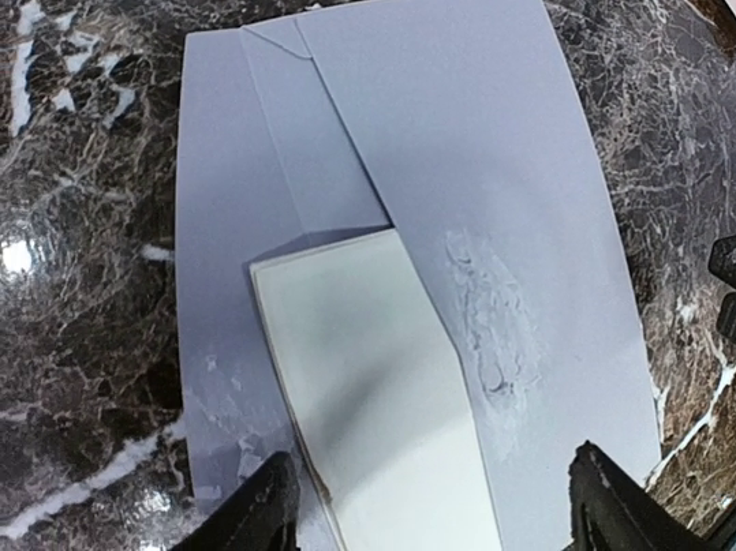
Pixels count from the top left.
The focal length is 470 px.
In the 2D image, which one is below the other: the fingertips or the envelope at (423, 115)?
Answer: the fingertips
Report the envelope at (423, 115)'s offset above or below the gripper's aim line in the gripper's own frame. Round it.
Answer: up by 0.06 m
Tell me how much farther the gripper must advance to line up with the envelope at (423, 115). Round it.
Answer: approx. 0.08 m
